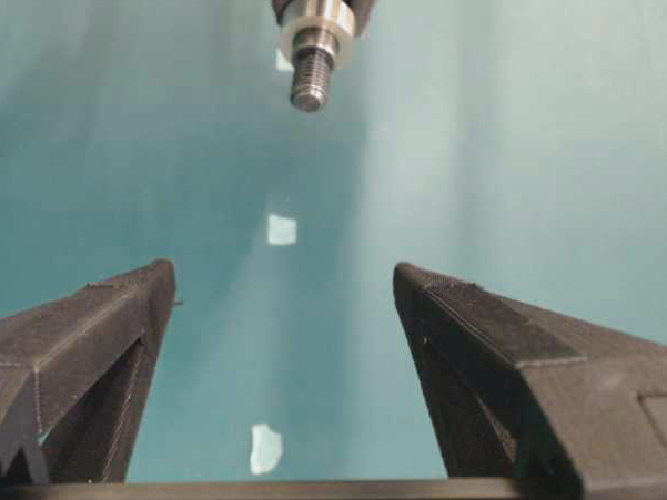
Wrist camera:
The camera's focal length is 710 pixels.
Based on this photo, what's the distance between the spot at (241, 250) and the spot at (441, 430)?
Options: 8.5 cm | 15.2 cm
15.2 cm
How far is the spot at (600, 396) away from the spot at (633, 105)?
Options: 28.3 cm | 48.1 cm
28.3 cm
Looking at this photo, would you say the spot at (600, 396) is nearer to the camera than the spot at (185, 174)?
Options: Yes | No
Yes
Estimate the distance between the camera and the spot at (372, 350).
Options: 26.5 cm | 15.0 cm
26.5 cm
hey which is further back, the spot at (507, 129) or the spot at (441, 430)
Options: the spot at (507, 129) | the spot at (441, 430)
the spot at (507, 129)
